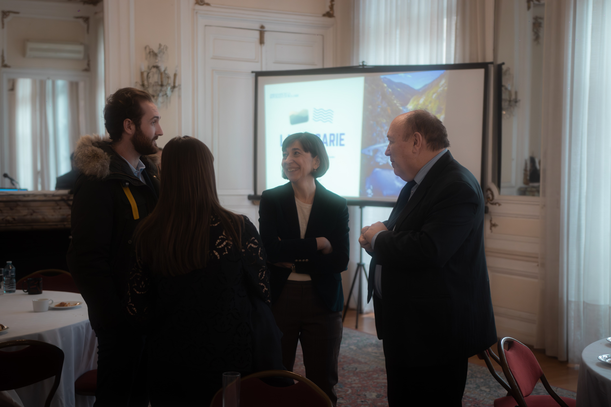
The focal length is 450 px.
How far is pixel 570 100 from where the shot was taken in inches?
133

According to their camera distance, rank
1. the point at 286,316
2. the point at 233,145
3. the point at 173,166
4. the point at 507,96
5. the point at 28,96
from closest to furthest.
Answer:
the point at 173,166, the point at 286,316, the point at 507,96, the point at 233,145, the point at 28,96

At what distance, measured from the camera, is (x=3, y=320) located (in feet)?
7.07

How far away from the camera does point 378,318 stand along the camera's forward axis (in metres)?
1.83

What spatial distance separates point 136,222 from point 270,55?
3.87m

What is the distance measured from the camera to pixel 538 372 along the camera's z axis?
1880 millimetres

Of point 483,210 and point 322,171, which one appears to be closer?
point 483,210

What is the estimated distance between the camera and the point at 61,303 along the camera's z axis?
2.38 m

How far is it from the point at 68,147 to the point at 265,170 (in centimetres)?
369

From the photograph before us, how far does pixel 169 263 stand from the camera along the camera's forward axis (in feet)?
4.40

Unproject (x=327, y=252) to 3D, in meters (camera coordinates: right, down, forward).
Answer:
(0.11, 0.24, 2.13)

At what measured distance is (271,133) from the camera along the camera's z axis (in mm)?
4918

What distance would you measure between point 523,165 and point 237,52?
3.26m

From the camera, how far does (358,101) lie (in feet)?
14.9

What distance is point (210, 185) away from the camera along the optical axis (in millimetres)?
1448

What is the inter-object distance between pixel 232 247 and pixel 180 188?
0.25m

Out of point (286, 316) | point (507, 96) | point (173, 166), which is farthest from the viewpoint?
point (507, 96)

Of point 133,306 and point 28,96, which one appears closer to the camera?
point 133,306

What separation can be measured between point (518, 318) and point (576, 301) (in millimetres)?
609

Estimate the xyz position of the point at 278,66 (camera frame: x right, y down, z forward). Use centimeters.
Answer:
(-31, -161, 524)

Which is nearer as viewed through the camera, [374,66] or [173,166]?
[173,166]

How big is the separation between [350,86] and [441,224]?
3313 mm

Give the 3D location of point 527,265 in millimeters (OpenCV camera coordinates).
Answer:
(1903, 535, 3816)
